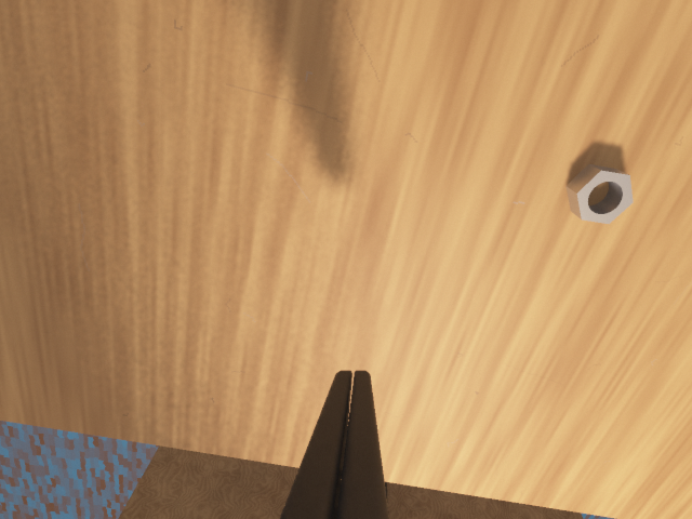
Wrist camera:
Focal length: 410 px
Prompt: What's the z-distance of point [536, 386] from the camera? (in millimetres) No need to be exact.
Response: 199 mm.

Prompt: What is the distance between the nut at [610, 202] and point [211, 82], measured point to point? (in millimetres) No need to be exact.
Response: 154 mm.

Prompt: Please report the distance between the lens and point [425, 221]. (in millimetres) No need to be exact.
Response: 166 mm.

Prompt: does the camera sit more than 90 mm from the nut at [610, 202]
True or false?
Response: True.

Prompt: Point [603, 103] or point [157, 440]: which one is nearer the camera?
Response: Point [603, 103].

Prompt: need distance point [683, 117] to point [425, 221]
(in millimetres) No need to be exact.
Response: 101 mm.

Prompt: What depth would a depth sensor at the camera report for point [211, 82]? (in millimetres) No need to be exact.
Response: 149 mm.

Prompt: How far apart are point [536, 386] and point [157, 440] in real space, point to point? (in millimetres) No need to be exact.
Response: 202 mm.

